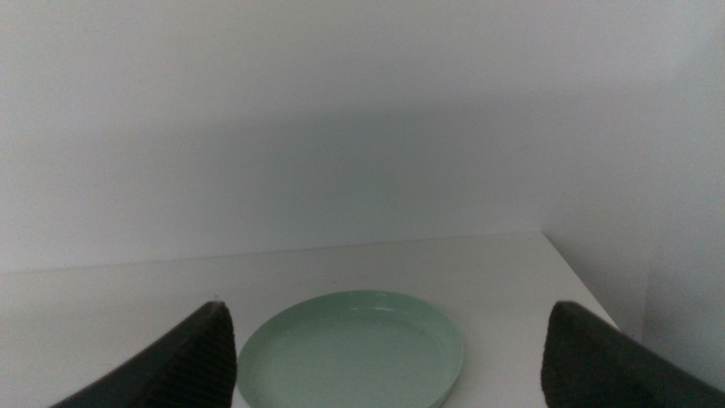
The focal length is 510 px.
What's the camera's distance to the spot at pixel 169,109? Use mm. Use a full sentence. The distance from the camera to the spot at pixel 169,109 is 618 mm.
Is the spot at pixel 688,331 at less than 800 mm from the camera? Yes
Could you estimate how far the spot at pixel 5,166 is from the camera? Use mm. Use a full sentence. From the viewpoint of this photo, the spot at pixel 5,166 is 646 mm away.
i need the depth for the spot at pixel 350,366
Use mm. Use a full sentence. From where the picture was taken, the spot at pixel 350,366 is about 435 mm away.
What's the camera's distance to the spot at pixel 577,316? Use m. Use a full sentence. The spot at pixel 577,316 lies at roughly 0.106 m from the camera.
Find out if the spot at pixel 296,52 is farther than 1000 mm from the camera No
